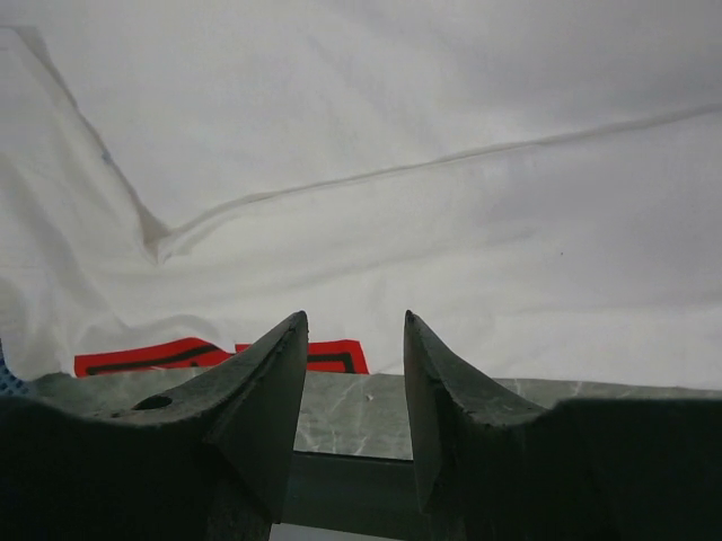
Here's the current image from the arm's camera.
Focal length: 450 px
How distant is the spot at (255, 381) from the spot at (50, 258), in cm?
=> 38.5cm or so.
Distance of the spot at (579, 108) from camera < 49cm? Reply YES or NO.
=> YES
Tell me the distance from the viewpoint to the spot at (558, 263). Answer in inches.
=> It's about 9.7in away.
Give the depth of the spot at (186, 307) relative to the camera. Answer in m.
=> 0.358m from the camera.
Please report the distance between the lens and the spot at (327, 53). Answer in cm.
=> 22.4cm from the camera.
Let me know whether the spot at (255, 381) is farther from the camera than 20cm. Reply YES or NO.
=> NO
